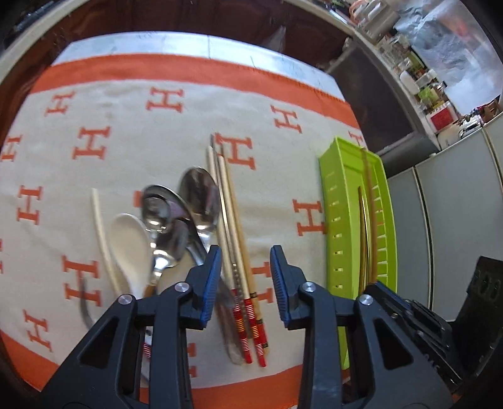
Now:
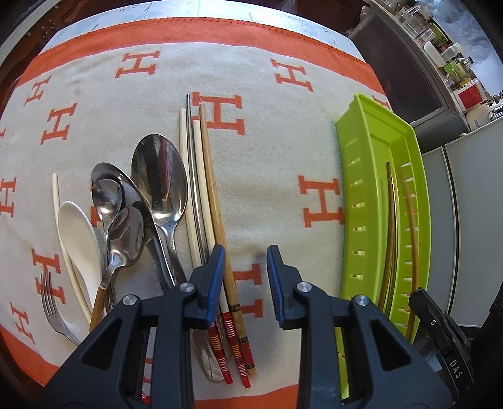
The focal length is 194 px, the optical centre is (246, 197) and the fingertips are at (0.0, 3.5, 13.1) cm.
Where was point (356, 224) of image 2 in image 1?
[335, 233]
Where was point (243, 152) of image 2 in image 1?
[254, 182]
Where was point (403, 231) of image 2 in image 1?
[374, 238]
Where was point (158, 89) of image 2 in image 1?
[186, 126]
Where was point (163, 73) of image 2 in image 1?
[189, 112]
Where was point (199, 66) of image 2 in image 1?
[218, 110]
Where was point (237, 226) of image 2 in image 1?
[253, 235]
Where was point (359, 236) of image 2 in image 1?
[338, 241]
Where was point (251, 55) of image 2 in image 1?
[256, 101]
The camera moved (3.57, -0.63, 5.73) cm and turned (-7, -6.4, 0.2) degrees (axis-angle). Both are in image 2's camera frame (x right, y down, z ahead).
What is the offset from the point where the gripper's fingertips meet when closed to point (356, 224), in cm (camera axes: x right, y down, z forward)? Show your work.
In image 1: (335, 233)
Lens distortion: significant, but it mostly cancels in the depth
With the camera's turn undone = (335, 233) rotated by (7, 6.4, -0.2) degrees = (361, 210)
Parallax in y = 210 − 224 = -14 px
Pixels from centre = 210 − 197 = 13 px
Depth = (focal length × move down − pixels from centre × move ahead) / parallax = (194 × (-0.63) − 13 × 5.73) / (-14) = (-122.22 − 74.49) / (-14) = -196.71 / (-14) = 14.1 cm
Right of the camera ≈ 9.2 cm
Down from the camera ≈ 2.3 cm
Offset = (right, down, depth) − fingertips = (9.2, 2.3, 14.1) − (0.0, 3.5, 13.1) = (9.2, -1.2, 1.0) cm
Between the fingers? no
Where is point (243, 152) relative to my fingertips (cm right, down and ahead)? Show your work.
In image 1: (254, 182)
Lens distortion: small
With the camera's turn undone = (254, 182) rotated by (7, 6.4, -0.2) degrees = (276, 157)
Parallax in x = 276 − 243 = 33 px
Pixels from centre = 276 − 246 = 30 px
Depth = (focal length × move right − pixels from centre × move ahead) / parallax = (194 × 3.57 − 30 × 5.73) / 33 = (692.58 − 171.9) / 33 = 520.68 / 33 = 15.8 cm
Right of the camera = (x − centre x) × depth / focal length = (243 − 246) × 15.8 / 194 = -0.2 cm
Down from the camera = (y − centre y) × depth / focal length = (152 − 197) × 15.8 / 194 = -3.7 cm
Offset = (right, down, depth) − fingertips = (-0.2, -3.7, 15.8) − (0.0, 3.5, 13.1) = (-0.2, -7.2, 2.7) cm
Between the fingers? no
